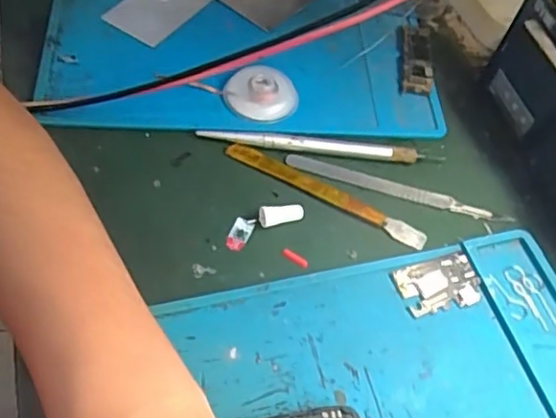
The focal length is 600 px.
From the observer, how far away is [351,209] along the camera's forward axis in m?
0.336

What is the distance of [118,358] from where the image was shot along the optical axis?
0.668ft

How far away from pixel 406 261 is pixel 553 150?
0.101 meters

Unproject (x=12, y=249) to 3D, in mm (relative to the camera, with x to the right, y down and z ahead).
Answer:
(-102, 16, 223)

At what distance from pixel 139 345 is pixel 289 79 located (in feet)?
0.712

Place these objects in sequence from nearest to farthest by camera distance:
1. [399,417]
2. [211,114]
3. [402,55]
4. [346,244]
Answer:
[399,417]
[346,244]
[211,114]
[402,55]

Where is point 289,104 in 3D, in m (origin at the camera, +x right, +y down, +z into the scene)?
(0.007, -0.063, 0.365)

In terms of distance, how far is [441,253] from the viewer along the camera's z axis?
0.324 m

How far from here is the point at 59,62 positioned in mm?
370

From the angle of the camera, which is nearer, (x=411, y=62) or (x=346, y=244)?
(x=346, y=244)

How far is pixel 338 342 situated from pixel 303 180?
9.8cm

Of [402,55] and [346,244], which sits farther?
[402,55]

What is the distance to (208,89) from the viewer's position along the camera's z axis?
36.9 cm

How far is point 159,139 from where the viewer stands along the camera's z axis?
349 mm

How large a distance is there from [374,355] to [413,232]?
77mm

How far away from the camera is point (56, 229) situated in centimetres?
23.4

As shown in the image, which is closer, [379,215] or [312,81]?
[379,215]

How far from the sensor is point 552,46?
32.2 centimetres

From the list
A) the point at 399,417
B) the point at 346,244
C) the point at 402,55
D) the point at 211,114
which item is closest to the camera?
the point at 399,417

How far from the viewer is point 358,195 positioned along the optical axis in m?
0.342

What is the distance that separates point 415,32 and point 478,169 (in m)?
0.111

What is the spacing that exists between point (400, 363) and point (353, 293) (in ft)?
0.135

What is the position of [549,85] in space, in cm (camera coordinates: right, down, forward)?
(14.3, -6.4, 32.9)
